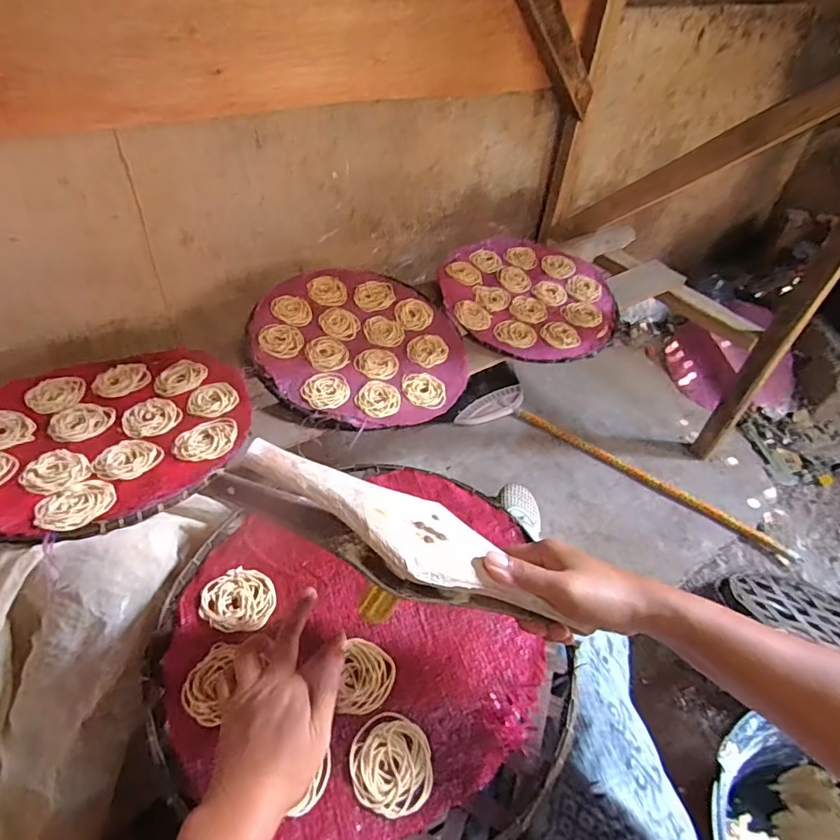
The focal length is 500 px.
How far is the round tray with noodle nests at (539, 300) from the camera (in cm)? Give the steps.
Opposite edges: (438, 272), (616, 332)
Physical span ≈ 37.6 cm
Span in pixels = √((616 − 438)² + (332 − 272)²) = 188 px
Depth = focal length × physical span / span in pixels = 500 × 37.6 / 188 = 100.0 cm
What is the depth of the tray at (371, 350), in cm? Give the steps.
Opposite edges: (247, 349), (465, 349)
Physical span ≈ 37.0 cm
Span in pixels = 465 − 247 = 218 px
Depth = focal length × physical span / span in pixels = 500 × 37.0 / 218 = 84.9 cm
